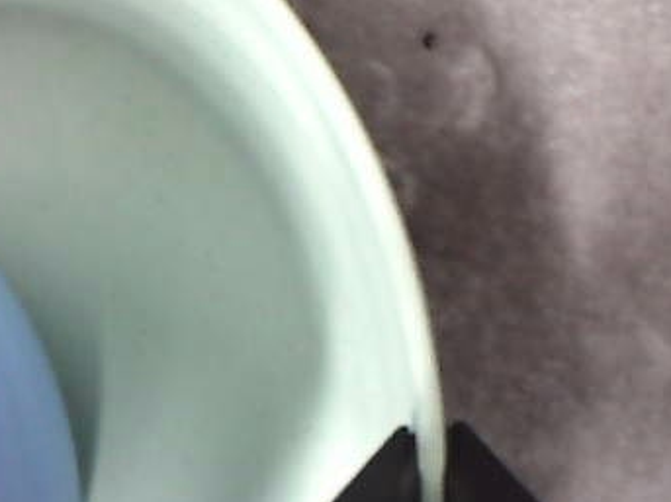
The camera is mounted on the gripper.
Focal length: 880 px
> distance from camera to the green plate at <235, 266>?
14.4 centimeters
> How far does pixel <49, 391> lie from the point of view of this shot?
13.6 centimeters
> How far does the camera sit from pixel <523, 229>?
13.7 centimeters
